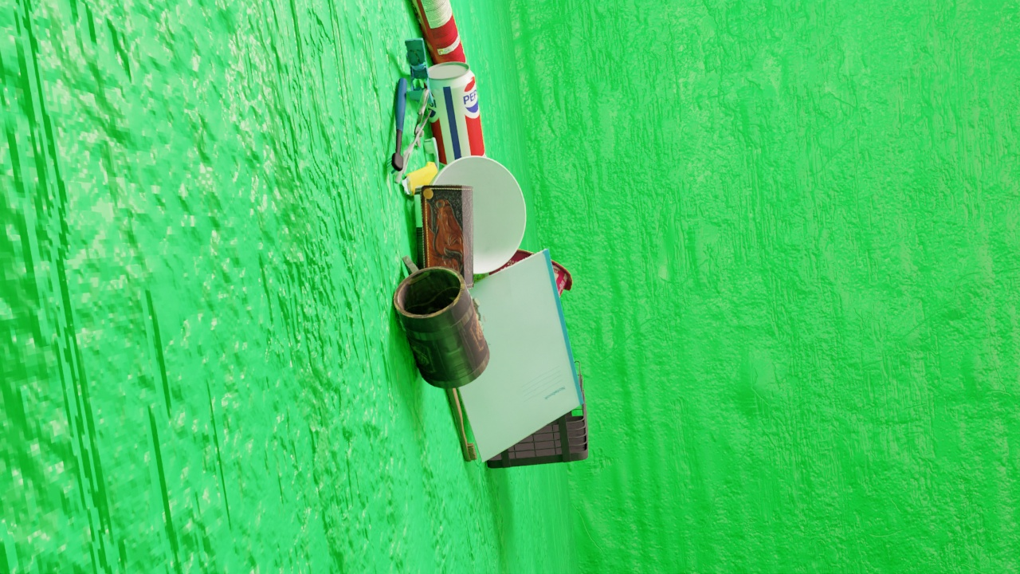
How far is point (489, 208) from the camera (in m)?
0.888
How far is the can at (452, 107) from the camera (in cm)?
101.5
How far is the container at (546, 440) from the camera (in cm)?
122.3
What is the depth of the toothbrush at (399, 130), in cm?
81.5
